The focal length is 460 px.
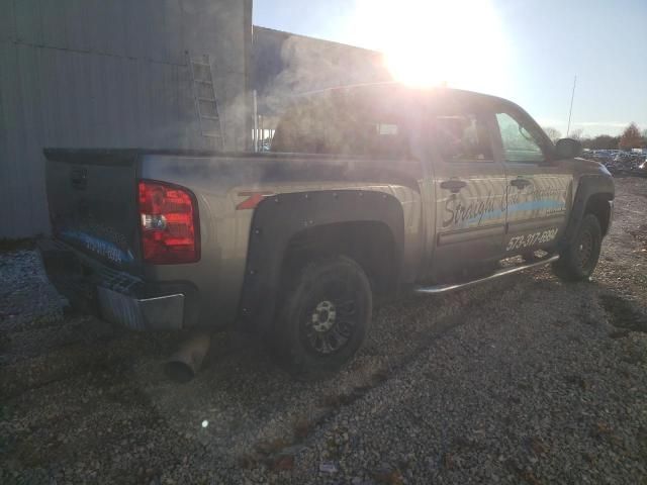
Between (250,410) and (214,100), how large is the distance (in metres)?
6.49

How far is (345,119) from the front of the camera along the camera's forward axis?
3779 mm

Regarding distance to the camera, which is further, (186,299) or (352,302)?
(352,302)

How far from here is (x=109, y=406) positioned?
2.53 metres

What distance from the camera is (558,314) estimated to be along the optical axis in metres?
4.13

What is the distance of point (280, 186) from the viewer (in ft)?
7.98

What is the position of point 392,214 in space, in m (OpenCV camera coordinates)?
(0.45, -0.18, 2.97)

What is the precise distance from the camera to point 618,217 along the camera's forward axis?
10758mm

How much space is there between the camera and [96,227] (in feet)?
8.31

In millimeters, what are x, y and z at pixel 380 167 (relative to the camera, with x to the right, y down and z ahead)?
(363, -478, 2932)

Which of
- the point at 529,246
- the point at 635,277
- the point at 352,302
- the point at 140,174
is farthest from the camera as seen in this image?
the point at 635,277

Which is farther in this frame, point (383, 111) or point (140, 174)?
point (383, 111)

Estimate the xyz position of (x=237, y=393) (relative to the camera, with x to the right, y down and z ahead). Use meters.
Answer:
(-0.51, 0.89, 2.72)

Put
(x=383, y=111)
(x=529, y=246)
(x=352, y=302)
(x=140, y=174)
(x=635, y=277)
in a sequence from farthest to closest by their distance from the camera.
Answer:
(x=635, y=277) > (x=529, y=246) > (x=383, y=111) > (x=352, y=302) > (x=140, y=174)

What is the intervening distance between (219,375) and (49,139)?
5520mm

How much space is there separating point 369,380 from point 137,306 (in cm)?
150

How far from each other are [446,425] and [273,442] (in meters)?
0.90

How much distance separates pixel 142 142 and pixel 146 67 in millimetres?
1178

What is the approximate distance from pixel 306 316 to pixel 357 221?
658mm

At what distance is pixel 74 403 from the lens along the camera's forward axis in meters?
2.54

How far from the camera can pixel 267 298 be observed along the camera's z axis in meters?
2.48

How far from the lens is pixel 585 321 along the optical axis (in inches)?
156

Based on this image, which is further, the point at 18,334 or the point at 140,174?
the point at 18,334
